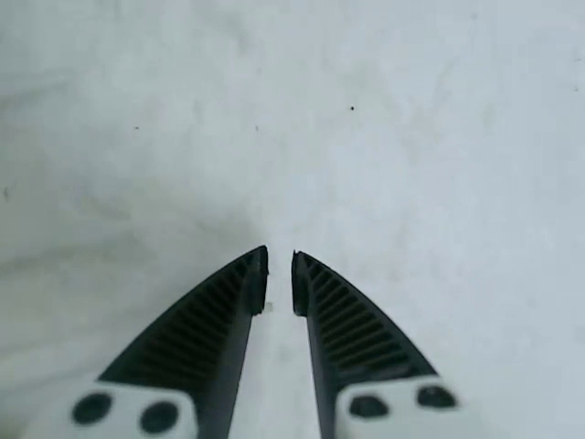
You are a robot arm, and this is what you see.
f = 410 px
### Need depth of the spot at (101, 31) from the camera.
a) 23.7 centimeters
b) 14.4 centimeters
b

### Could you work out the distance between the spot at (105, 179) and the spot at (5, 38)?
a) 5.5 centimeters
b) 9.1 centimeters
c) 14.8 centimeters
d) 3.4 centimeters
a

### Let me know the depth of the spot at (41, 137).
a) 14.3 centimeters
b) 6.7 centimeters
a

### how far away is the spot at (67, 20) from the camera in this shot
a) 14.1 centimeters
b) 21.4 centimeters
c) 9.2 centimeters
a

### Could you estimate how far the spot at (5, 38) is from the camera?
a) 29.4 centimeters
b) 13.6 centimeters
b

